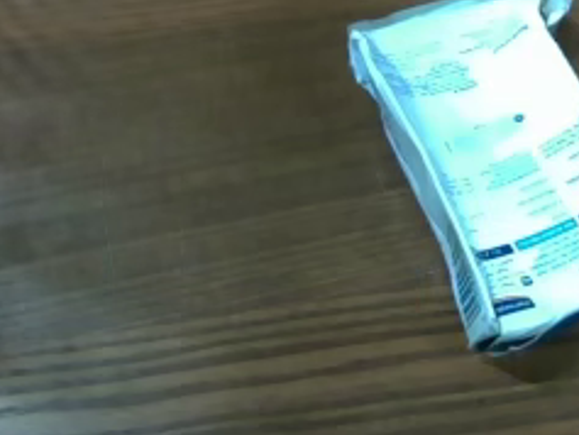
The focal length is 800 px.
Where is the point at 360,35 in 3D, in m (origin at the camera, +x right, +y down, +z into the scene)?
(0.023, -0.058, 0.253)

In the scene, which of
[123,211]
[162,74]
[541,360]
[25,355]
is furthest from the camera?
[162,74]

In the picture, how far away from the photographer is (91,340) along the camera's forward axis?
243mm

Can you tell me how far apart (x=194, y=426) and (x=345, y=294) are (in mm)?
57

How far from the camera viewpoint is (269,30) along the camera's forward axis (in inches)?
11.88

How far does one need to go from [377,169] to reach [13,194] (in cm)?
11.9

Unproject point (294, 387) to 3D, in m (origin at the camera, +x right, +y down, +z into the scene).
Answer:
(0.002, 0.048, 0.227)

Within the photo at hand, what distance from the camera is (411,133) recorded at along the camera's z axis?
0.232 metres

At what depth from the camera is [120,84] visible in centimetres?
29.6

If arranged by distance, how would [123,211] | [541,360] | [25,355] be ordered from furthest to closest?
[123,211], [25,355], [541,360]

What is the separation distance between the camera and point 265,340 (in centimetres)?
23.6

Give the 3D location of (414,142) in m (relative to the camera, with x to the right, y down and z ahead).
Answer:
(0.037, -0.022, 0.231)

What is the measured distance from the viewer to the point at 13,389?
0.239 meters

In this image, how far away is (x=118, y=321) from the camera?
246 millimetres

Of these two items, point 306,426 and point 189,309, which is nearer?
point 306,426

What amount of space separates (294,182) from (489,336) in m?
0.090

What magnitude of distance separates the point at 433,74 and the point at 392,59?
0.014 metres

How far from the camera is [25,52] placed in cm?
30.9

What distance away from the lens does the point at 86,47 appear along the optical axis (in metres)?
0.307

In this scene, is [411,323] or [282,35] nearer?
[411,323]

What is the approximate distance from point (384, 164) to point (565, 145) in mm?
61

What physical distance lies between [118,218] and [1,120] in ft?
0.204

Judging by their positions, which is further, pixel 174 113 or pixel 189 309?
pixel 174 113
